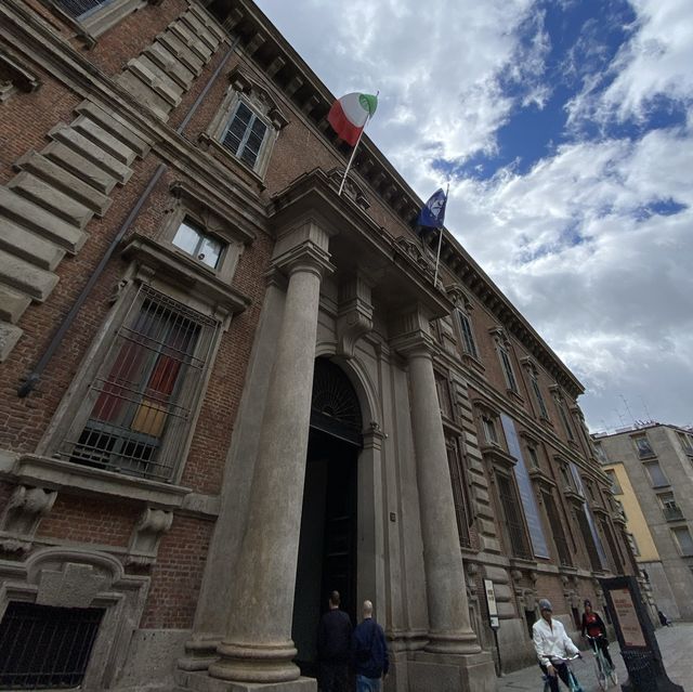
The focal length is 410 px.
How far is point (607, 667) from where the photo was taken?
8.01 meters

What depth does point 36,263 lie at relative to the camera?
17.2ft

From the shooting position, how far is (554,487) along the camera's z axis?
55.9 ft

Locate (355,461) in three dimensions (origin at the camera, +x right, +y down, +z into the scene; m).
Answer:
(0.20, 2.58, 9.21)

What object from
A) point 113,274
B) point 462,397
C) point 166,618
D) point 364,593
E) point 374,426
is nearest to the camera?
point 166,618

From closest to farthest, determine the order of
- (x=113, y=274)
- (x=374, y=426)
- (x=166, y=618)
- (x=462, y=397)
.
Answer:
1. (x=166, y=618)
2. (x=113, y=274)
3. (x=374, y=426)
4. (x=462, y=397)

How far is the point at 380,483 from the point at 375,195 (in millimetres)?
10551

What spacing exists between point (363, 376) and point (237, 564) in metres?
5.19

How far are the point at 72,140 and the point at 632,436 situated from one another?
48.6 meters

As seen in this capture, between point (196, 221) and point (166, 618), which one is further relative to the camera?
point (196, 221)

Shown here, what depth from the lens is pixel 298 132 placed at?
12.2 m

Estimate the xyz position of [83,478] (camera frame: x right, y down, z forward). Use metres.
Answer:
(-2.92, 1.47, 4.59)

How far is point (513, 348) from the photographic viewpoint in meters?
21.7

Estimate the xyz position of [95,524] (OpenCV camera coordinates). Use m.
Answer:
(-2.84, 2.03, 4.69)

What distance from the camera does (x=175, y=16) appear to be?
32.0 feet

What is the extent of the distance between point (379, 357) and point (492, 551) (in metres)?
6.15

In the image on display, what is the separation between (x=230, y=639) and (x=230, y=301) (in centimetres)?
482

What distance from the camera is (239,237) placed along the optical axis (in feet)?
27.1

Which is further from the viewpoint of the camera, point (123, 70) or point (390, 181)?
point (390, 181)

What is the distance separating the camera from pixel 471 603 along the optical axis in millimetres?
9617

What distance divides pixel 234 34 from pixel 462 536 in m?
14.6

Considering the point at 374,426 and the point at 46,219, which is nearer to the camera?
the point at 46,219

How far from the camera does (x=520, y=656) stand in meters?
10.3
